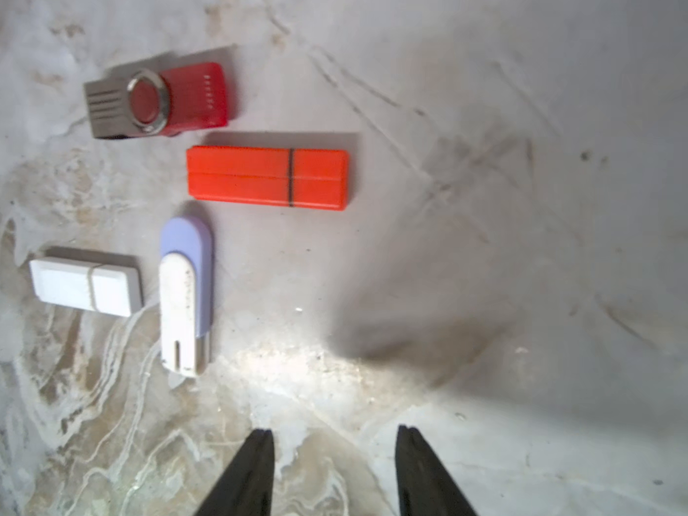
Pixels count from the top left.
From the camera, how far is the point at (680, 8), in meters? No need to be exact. 0.08m
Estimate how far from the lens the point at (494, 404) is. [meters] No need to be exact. 0.11m
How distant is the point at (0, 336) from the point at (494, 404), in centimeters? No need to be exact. 24cm
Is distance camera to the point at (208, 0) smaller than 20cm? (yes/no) yes
